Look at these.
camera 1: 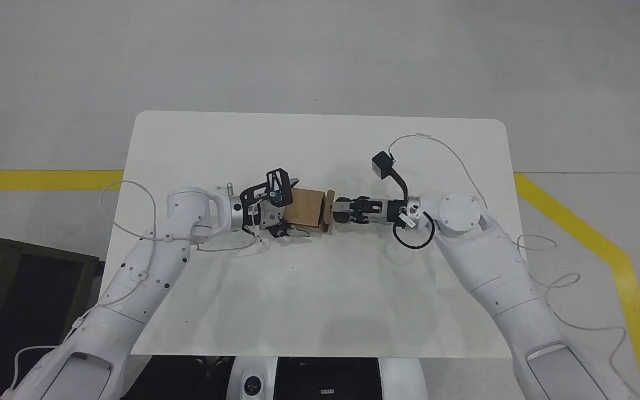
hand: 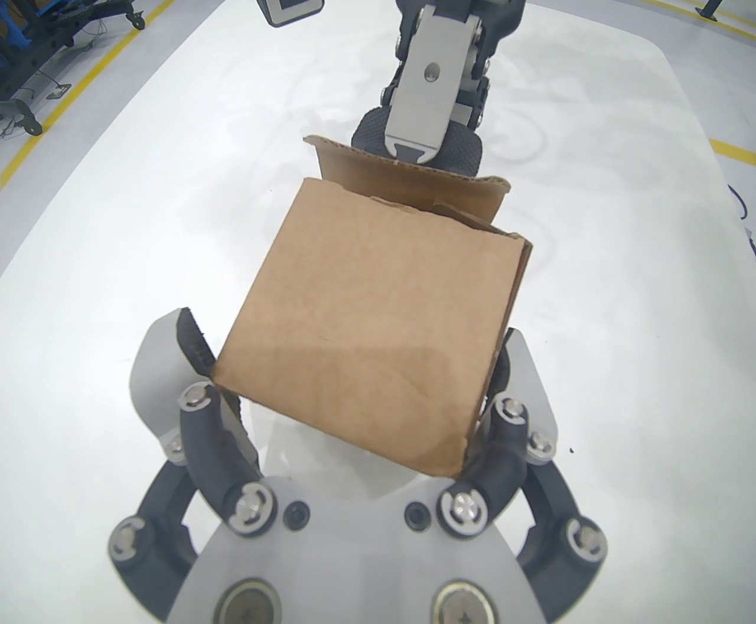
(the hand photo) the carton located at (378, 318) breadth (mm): 87
